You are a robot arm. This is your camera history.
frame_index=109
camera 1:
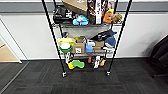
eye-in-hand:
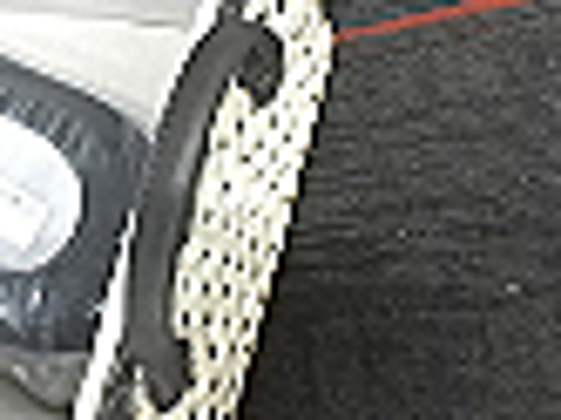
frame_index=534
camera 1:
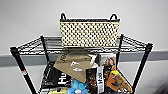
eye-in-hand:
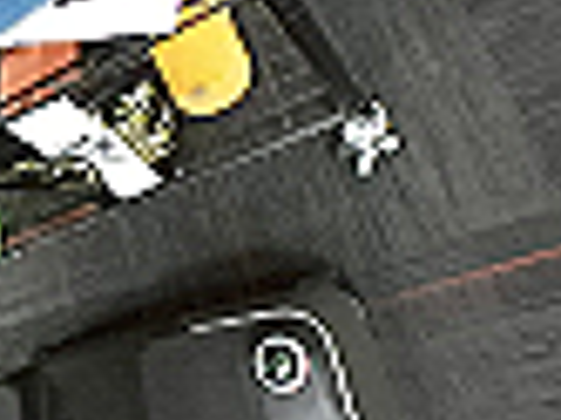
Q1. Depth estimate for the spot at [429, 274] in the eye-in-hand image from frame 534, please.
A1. 85.1 centimeters

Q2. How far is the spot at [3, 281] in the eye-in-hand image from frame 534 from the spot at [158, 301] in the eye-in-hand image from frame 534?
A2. 32.7 centimeters

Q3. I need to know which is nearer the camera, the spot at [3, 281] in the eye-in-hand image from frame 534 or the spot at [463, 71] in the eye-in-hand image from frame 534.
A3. the spot at [463, 71] in the eye-in-hand image from frame 534

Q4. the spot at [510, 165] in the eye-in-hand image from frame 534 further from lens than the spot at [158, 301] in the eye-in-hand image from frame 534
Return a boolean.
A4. false

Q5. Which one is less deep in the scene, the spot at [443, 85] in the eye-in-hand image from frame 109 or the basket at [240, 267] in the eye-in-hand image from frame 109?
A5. the basket at [240, 267] in the eye-in-hand image from frame 109

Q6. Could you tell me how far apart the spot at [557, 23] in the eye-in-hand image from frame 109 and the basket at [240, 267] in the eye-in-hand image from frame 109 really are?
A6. 22.5 centimeters

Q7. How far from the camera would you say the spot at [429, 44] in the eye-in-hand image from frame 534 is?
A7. 87.1 centimeters

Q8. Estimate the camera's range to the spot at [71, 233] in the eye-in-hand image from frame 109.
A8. 31.2 centimeters

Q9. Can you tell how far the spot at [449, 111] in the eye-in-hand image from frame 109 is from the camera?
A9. 36.0 centimeters

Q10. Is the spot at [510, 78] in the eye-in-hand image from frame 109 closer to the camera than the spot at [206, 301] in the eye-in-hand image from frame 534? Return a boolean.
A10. true

